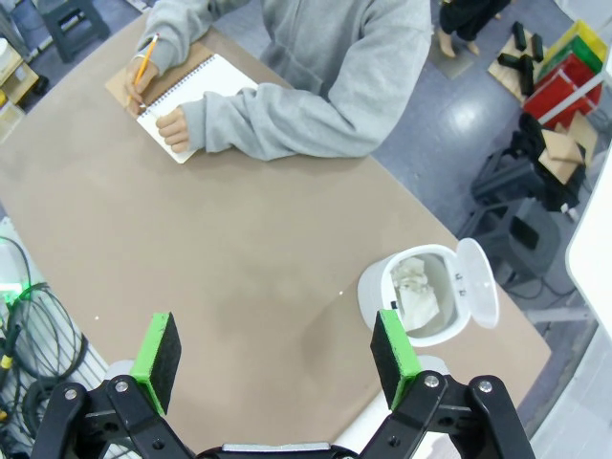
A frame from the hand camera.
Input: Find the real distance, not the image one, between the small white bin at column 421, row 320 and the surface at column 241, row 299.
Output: 27.9 cm
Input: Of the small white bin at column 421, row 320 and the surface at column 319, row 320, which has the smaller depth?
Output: The small white bin at column 421, row 320
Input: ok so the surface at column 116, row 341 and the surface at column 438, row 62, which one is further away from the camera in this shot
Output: The surface at column 438, row 62
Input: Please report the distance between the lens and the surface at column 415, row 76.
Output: 50.1 cm
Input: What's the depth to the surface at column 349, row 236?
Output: 58.3 cm
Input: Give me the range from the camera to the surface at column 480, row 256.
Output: 35.6 cm
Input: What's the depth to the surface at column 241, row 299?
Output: 54.7 cm
